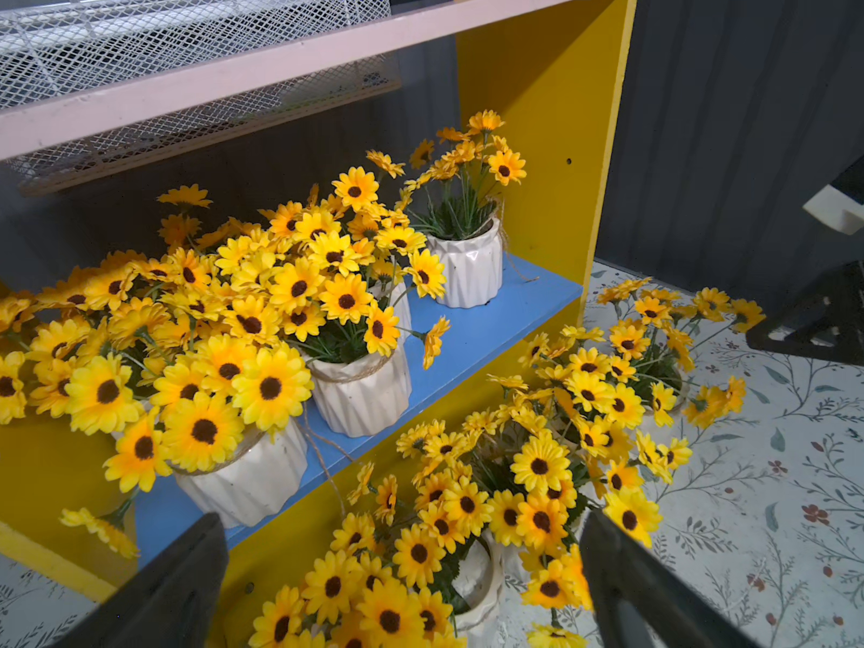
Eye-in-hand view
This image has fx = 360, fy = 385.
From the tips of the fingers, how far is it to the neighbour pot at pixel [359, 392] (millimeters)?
about 194 mm
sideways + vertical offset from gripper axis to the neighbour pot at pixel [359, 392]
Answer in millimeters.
left 32 mm and down 87 mm
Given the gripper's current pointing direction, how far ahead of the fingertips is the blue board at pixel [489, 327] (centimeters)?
about 28.8 cm
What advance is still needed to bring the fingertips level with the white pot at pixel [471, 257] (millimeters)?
about 317 mm
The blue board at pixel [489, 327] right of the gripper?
yes
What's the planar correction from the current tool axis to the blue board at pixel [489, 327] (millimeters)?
right 96 mm and down 94 mm
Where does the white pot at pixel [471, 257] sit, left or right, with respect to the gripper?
right
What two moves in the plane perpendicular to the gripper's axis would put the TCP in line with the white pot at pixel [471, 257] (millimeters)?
right 76 mm and down 30 mm
